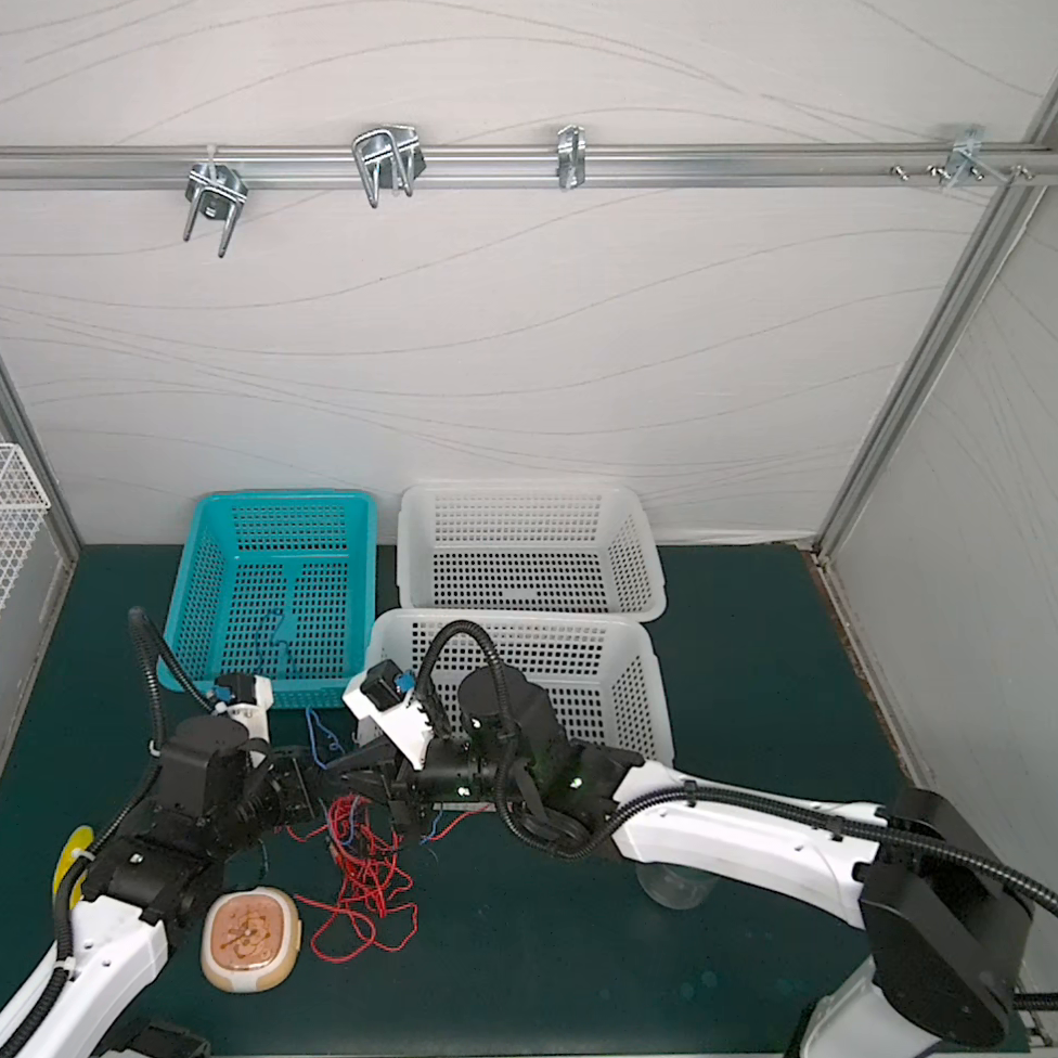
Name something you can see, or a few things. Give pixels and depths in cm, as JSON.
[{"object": "small metal clip", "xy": [571, 163], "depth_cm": 80.2}, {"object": "white basket", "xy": [576, 550], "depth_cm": 123.3}, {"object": "metal double hook", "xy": [390, 152], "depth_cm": 77.5}, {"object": "blue cable in basket", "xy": [299, 631], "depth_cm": 113.4}, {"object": "metal u-bolt hook", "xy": [217, 189], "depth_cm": 83.4}]
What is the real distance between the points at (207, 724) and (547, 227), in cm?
64.9
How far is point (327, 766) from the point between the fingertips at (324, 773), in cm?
1.3
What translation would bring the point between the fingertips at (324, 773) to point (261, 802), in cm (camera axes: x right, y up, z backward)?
-4.9, -1.6, 4.9
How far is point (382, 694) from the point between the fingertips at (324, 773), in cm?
13.2
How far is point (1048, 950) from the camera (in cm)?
86.0
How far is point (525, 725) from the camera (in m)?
0.59
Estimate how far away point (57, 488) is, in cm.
118.3
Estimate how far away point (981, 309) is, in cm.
95.0
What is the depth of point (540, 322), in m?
0.97
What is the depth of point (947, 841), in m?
0.47
